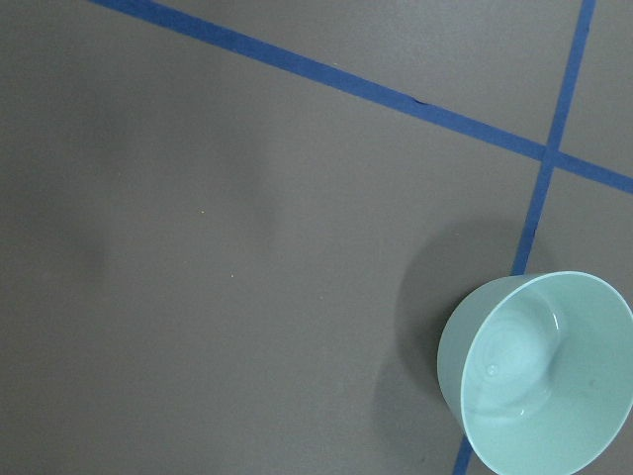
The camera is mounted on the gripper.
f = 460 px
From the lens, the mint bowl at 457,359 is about 25 cm away.
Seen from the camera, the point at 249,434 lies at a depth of 26 cm.
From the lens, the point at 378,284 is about 27 cm away.
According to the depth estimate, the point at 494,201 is 28 cm from the camera.
